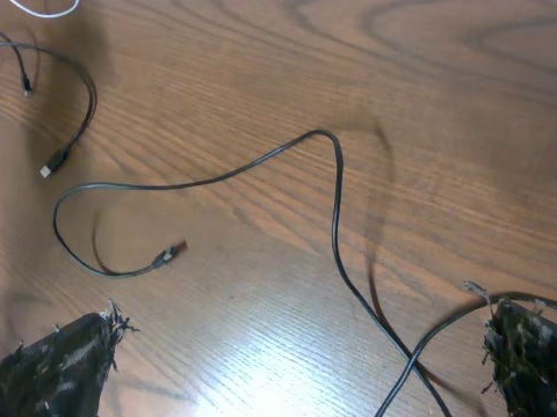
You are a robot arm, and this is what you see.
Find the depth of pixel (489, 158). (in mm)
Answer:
Estimated at 322 mm.
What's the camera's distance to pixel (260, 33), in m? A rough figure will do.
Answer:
Around 0.43 m.
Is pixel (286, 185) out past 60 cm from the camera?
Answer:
No.
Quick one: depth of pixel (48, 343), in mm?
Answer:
77 mm, roughly.
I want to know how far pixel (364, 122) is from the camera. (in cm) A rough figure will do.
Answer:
Maybe 37 cm.
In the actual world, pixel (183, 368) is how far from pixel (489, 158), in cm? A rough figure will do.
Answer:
My estimate is 35 cm.
